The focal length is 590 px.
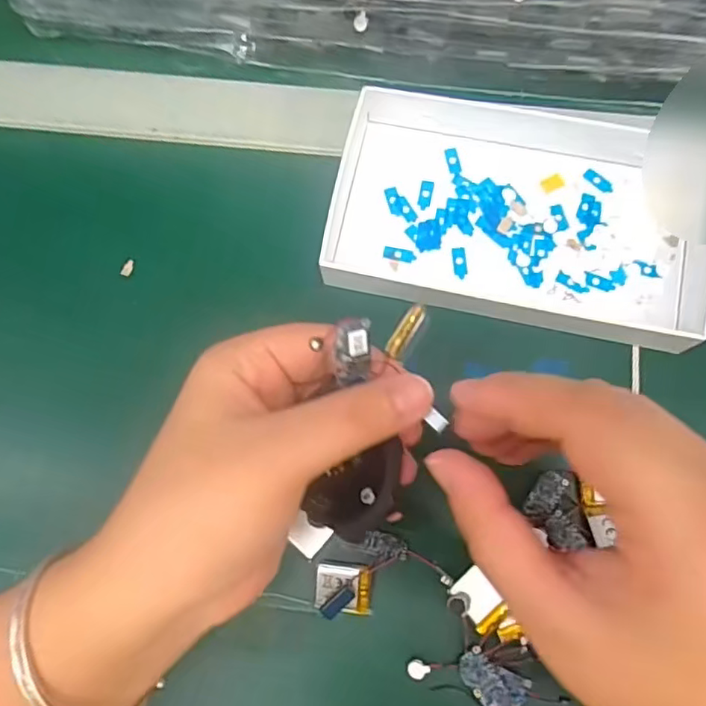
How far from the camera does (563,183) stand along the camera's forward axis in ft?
1.00

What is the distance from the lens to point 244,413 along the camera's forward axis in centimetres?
19.0

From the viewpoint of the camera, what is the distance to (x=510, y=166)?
12.08 inches

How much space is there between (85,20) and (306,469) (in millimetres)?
308

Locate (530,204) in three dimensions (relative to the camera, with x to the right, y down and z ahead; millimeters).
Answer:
(91, -76, 302)

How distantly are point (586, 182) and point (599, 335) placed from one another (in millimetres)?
81

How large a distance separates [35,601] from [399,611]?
0.23 m

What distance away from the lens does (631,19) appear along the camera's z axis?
28.9 cm

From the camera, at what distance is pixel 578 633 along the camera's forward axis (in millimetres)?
160

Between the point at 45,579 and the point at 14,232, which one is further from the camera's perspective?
the point at 14,232

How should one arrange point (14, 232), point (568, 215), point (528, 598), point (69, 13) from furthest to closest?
point (14, 232), point (69, 13), point (568, 215), point (528, 598)

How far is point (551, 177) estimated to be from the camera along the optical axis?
0.30 meters

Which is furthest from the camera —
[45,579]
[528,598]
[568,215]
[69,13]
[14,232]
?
[14,232]

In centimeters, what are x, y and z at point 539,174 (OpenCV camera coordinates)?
(9.6, -9.2, 30.5)

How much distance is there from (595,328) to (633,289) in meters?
0.03

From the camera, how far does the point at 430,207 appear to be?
0.30 m

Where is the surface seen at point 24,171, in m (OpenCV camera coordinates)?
(-0.303, -0.168, 0.545)

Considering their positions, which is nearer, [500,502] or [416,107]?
[500,502]

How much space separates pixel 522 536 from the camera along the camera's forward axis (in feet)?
0.55

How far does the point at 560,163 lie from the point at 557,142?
0.01m

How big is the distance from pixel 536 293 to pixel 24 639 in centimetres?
25.0

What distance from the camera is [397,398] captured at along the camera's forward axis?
18.7 cm

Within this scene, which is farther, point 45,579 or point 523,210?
point 523,210
